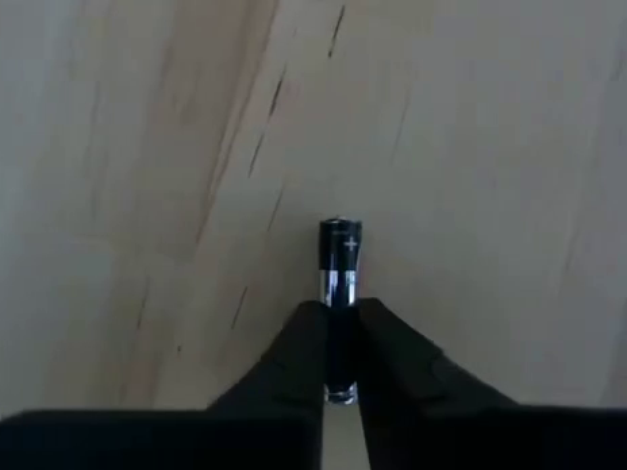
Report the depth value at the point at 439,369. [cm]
7.0
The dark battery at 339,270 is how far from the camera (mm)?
88
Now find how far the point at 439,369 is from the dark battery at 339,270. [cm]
2.7
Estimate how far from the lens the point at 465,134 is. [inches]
3.6
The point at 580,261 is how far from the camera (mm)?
95
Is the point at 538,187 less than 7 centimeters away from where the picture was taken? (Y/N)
N
